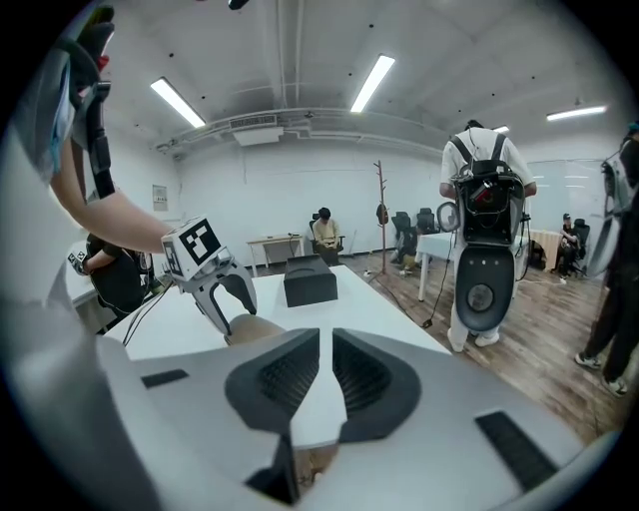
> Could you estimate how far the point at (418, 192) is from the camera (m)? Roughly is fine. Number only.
3.6
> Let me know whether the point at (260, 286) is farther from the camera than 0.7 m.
No.
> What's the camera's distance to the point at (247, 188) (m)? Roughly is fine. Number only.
2.9
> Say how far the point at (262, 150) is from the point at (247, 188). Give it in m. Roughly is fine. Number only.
0.9
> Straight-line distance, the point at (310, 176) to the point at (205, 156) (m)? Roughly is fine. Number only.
2.5
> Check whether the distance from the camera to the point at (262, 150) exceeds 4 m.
No.
